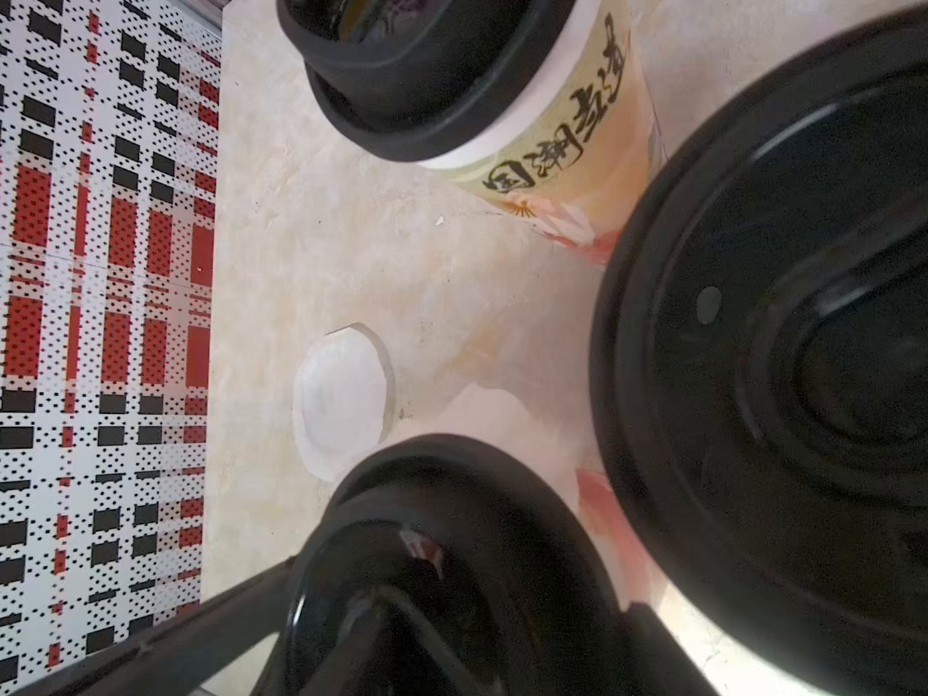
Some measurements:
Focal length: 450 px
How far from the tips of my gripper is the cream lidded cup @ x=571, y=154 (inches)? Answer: 5.1
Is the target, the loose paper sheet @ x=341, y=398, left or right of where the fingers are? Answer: left
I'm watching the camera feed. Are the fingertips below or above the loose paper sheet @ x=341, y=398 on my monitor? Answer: below
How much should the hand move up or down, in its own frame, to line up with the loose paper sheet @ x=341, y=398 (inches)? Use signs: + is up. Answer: -3.2
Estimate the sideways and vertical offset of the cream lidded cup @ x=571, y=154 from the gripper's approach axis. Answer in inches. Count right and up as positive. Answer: [0.8, 3.4]
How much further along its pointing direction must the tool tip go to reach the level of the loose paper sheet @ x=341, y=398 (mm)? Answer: 258
